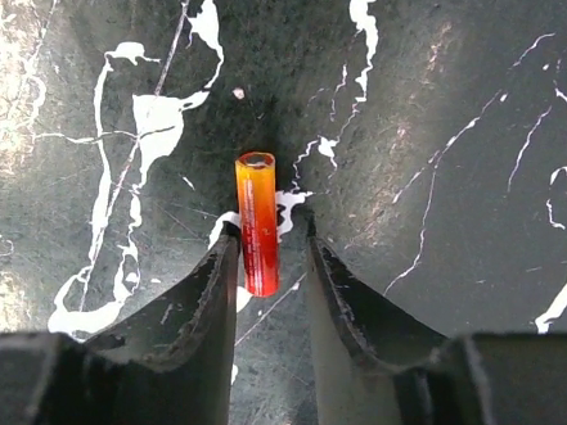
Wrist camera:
need distance the point at [216, 299] to the orange-red battery at [257, 221]
Use centimeters. Digits only. -> 4.2
Answer this for the image: the point at [262, 253] closer to the camera than the point at [216, 299]? Answer yes or no. -> no
Roughly how far is the point at [332, 67] from the point at [432, 143] in the actual scene, in centimeters? Digits only. -> 3.6
